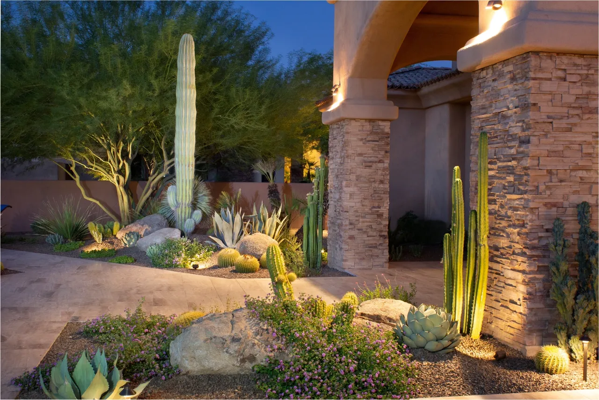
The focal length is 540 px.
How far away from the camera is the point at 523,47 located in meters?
4.95

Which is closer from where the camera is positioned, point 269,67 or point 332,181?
point 332,181

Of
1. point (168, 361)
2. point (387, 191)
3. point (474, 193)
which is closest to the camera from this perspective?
point (168, 361)

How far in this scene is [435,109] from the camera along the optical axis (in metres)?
13.9

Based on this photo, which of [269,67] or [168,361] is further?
[269,67]

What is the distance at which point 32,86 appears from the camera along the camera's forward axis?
13.7 meters

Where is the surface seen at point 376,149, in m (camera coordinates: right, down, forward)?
(1.46, -0.95, 10.20)

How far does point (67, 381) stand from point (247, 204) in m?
14.8

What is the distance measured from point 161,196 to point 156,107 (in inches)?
134

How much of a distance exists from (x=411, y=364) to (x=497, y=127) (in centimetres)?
257

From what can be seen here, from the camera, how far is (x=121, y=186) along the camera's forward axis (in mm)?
15305

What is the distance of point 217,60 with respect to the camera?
621 inches

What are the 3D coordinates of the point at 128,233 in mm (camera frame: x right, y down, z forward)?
(-4098, 802, 12938)

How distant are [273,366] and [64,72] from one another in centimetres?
1074

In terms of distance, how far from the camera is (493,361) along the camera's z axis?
501cm

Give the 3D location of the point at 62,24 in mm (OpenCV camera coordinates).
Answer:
(-6371, -4723, 14516)

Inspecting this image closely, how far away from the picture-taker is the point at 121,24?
1488cm

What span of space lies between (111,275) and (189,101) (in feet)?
17.0

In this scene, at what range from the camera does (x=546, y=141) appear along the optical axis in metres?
5.10

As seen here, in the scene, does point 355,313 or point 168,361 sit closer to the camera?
point 168,361

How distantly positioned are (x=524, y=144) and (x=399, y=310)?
7.13 feet

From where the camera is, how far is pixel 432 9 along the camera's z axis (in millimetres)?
11062

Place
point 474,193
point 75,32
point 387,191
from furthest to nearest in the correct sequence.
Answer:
point 75,32 > point 387,191 > point 474,193
